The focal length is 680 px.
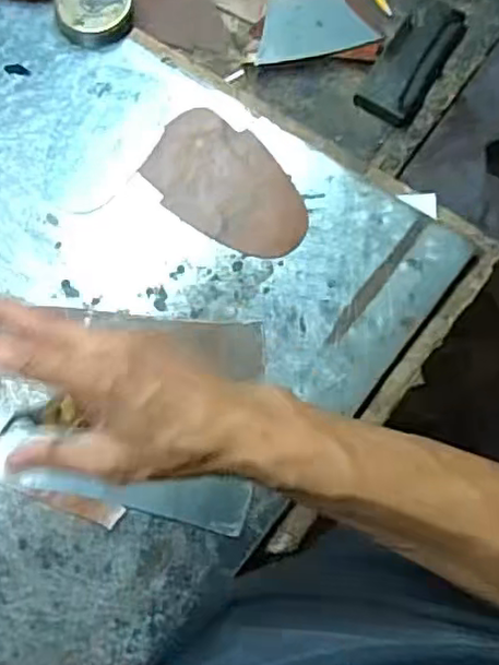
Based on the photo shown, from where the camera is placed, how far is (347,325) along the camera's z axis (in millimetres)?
582

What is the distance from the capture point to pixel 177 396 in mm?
353

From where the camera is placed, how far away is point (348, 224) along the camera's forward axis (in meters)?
0.604

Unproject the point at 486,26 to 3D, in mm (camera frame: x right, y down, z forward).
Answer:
(234, -313, 730)

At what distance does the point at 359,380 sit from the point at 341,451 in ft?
0.694

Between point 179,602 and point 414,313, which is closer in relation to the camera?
point 179,602

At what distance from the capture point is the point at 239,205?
60.7 centimetres

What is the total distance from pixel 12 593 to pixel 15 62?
487mm

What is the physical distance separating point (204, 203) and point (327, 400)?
0.652ft

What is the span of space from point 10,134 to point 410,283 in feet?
1.260

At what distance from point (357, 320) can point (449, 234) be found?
10.9cm

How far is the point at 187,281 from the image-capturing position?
587 mm

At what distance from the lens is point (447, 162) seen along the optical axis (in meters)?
1.306

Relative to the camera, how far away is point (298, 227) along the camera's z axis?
0.604 meters

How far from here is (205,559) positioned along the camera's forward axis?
518mm

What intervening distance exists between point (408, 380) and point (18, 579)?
340 mm

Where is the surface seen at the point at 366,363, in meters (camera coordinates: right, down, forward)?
(0.088, 0.022, 0.574)

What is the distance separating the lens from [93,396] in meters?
0.340

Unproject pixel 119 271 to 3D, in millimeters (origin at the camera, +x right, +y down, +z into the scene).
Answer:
(-116, -55, 586)
